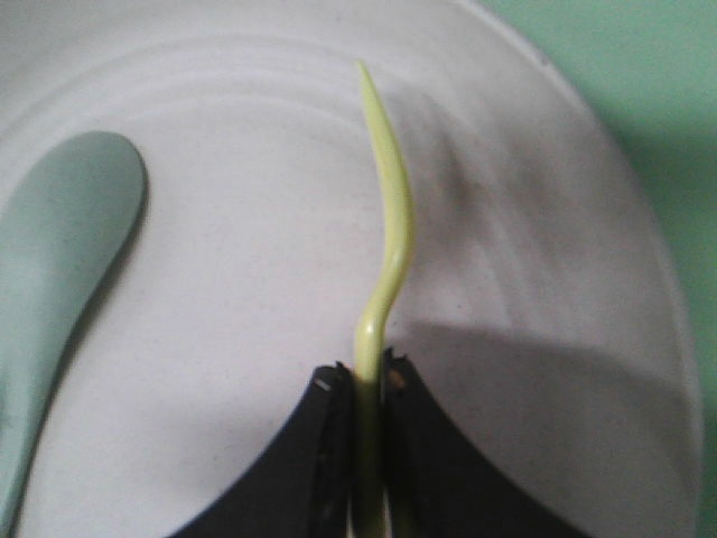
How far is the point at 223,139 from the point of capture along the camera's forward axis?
6.22 inches

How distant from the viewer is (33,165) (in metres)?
0.153

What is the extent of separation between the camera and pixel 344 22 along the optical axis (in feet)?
0.473

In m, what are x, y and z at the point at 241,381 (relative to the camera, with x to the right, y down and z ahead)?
(-0.031, 0.034, 0.149)

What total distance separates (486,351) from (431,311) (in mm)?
16

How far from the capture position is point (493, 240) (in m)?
0.136

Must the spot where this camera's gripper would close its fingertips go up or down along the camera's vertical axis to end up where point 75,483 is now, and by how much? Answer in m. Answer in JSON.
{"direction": "down", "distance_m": 0.030}

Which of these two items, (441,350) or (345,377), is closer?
(345,377)

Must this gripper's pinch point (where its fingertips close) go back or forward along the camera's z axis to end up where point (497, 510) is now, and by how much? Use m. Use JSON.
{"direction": "back", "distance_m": 0.052}

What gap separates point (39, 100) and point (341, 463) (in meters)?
0.141

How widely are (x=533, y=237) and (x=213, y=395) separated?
93 mm

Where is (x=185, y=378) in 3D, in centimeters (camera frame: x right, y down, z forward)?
(-4.6, 3.3, 15.2)

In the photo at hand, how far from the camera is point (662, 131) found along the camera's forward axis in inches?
5.54

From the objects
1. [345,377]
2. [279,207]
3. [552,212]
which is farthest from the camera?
[279,207]

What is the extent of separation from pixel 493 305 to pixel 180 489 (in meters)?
0.095

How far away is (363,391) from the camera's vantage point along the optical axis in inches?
4.43

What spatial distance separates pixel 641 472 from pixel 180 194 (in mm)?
133

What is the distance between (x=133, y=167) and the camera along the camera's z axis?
0.517 ft

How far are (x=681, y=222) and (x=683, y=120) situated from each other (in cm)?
2.7

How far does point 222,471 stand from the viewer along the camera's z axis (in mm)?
147

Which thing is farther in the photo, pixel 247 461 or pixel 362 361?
pixel 247 461

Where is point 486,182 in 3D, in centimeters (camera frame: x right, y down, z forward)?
(3.3, -1.8, 13.7)

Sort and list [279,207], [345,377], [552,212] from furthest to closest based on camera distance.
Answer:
[279,207] → [552,212] → [345,377]

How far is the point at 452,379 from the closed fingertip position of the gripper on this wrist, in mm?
28

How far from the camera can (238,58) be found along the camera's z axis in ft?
0.510

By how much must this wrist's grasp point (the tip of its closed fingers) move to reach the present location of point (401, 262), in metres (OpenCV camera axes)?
(0.008, -0.030, 0.013)

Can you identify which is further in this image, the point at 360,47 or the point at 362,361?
the point at 360,47
